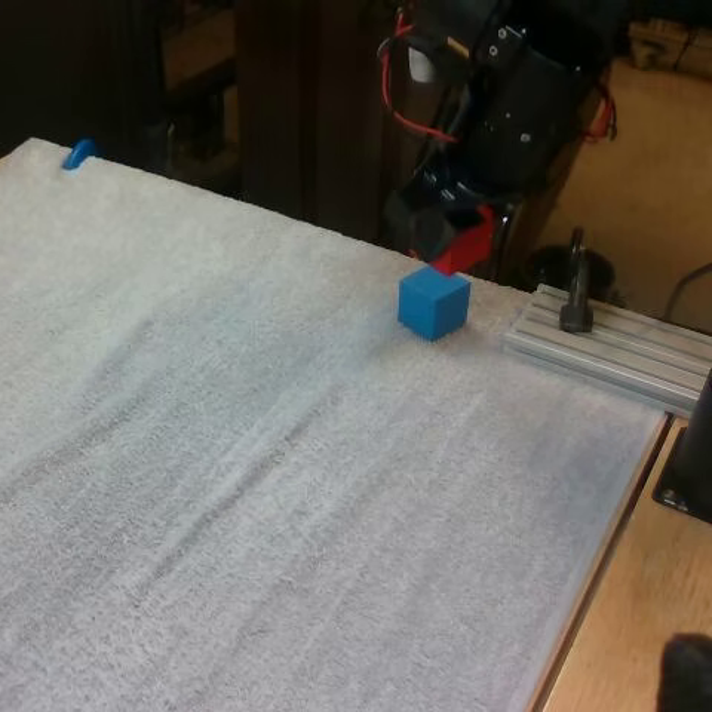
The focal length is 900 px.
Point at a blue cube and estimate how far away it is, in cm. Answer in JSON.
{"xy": [433, 300], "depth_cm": 69.3}
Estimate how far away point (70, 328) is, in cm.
76.1
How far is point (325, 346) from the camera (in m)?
0.73
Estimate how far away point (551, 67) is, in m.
0.50
